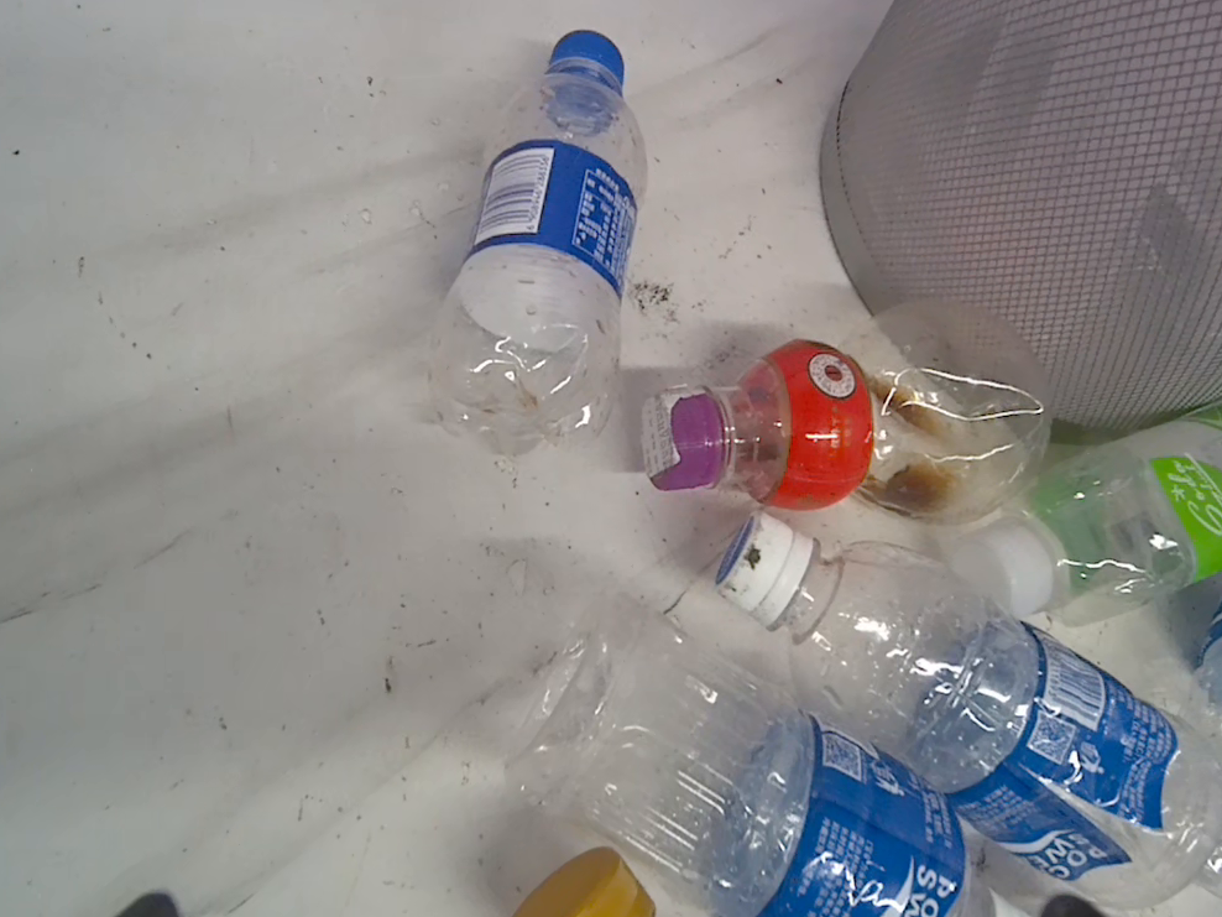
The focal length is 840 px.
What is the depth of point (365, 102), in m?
0.336
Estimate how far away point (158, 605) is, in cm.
25.4
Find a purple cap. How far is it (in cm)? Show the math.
Position in the image: (684, 412)
Opposite edges: (681, 392), (686, 489)
Size in the image = sqrt((686 - 681)**2 + (489 - 392)**2) = 97 px
Actual size ~ 3.1 cm
Distance from the camera = focal length * actual size / size in the image = 840 * 3.1 / 97 = 26.8 cm
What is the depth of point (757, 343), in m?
0.348
